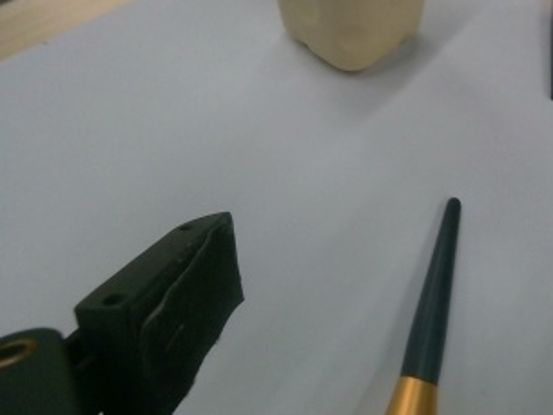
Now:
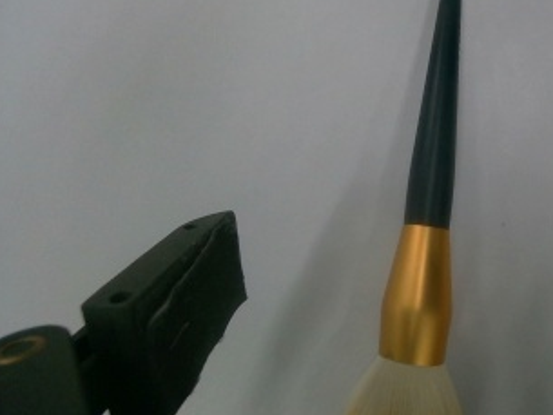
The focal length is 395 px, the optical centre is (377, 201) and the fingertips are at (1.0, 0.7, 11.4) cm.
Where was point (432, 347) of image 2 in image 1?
out of view
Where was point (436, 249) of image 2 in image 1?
[425, 402]
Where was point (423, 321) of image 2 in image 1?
out of view
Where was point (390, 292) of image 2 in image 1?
out of view
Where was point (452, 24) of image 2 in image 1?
[453, 225]
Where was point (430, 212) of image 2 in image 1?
[424, 366]
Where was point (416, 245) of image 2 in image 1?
[408, 396]
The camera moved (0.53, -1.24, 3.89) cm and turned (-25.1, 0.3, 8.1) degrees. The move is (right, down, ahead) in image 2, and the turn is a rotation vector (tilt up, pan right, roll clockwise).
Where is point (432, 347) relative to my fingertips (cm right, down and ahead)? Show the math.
In image 1: out of view, so can't triangulate
Estimated depth ~ 12.8 cm
Right of the camera = (x - centre x) * depth / focal length = (432 - 377) * 12.8 / 395 = 1.8 cm
Down from the camera = (y - centre y) * depth / focal length = (347 - 201) * 12.8 / 395 = 4.7 cm
From the fingertips = (right, down, depth) - fingertips = (1.8, 4.7, 12.8) - (1.0, 0.7, 11.4) = (0.8, 4.0, 1.4) cm
Would the fingertips close on that exact spot? no
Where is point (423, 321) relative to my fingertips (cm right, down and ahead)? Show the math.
In image 1: out of view, so can't triangulate
Estimated depth ~ 12.8 cm
Right of the camera = (x - centre x) * depth / focal length = (423 - 377) * 12.8 / 395 = 1.5 cm
Down from the camera = (y - centre y) * depth / focal length = (321 - 201) * 12.8 / 395 = 3.9 cm
From the fingertips = (right, down, depth) - fingertips = (1.5, 3.9, 12.8) - (1.0, 0.7, 11.4) = (0.5, 3.2, 1.4) cm
Would the fingertips close on that exact spot? no
